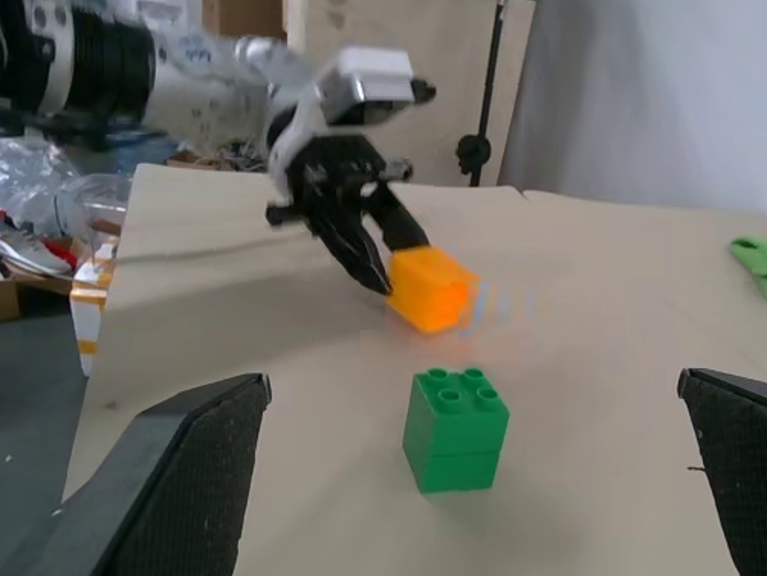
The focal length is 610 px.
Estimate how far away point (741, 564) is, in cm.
8.4
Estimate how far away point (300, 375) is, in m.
0.30
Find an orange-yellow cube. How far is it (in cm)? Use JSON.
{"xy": [433, 292], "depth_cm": 33.7}
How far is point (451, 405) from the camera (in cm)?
23.1
